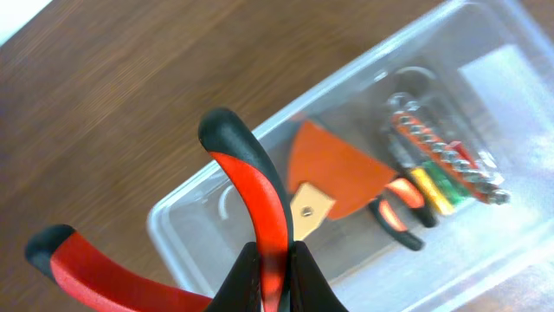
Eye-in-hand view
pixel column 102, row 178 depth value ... 32.9 cm
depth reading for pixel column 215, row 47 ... 31.4 cm
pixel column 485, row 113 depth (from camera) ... 29.2 cm
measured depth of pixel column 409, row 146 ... 27.6 cm
